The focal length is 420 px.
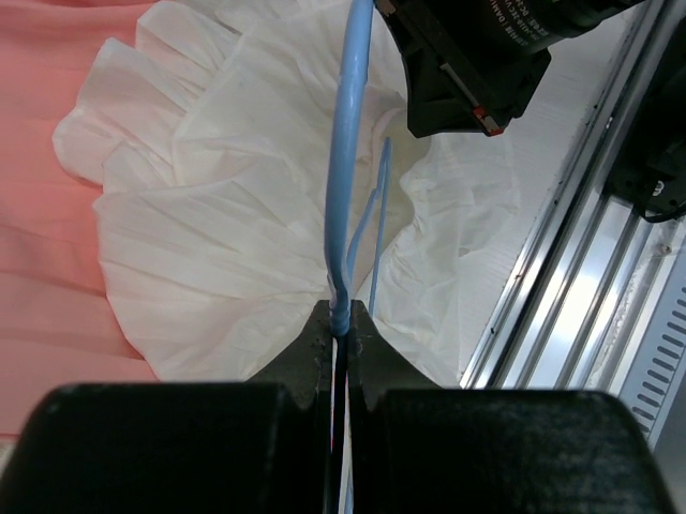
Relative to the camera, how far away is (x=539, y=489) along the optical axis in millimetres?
29

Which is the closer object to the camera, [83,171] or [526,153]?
[83,171]

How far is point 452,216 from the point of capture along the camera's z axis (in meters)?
0.38

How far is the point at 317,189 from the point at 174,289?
0.14m

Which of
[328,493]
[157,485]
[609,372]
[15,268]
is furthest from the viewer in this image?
[609,372]

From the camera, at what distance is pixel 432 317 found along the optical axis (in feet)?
1.19

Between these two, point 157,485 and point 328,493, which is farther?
point 328,493

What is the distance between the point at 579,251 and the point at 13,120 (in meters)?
0.47

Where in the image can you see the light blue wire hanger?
(349, 161)

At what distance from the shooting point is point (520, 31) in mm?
169

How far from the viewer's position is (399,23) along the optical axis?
198 millimetres

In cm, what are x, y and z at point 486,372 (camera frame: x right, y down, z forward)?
(12.1, 9.6, 36.5)

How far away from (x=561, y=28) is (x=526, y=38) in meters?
0.01

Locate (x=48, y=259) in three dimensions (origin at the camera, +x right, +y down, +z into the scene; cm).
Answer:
(-22.0, -0.2, 30.3)

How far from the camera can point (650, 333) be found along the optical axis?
0.36 metres

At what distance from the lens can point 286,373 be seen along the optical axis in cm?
8.2

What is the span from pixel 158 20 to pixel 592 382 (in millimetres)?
487

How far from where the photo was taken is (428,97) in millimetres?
250
